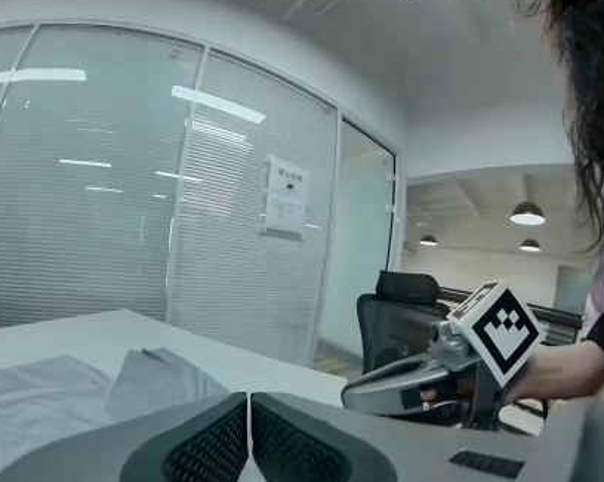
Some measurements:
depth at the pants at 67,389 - 22 cm
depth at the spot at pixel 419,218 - 366 cm
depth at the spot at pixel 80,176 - 75 cm
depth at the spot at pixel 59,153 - 68 cm
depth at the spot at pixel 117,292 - 84 cm
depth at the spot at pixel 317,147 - 172 cm
